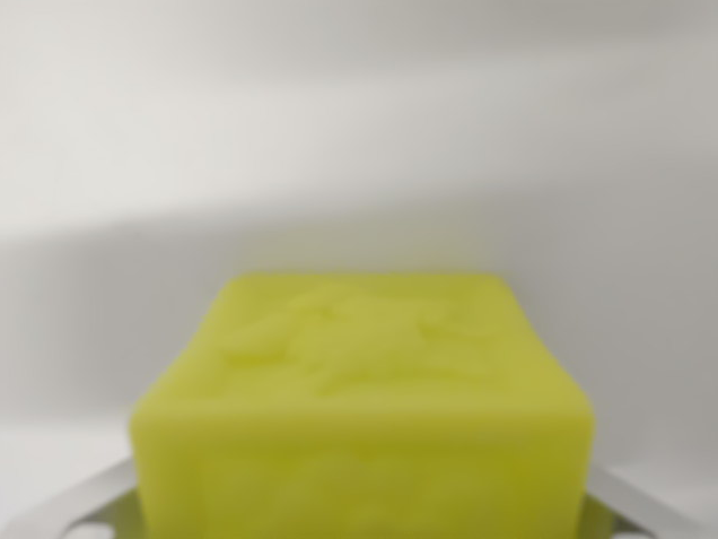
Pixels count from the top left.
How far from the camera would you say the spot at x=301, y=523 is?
0.076 m
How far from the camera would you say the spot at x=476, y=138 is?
0.110 m
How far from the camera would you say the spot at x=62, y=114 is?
0.110 m
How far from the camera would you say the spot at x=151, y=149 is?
0.111 m
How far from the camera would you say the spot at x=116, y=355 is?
0.123 m
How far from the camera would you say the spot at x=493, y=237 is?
0.115 m
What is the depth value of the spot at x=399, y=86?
0.108 m
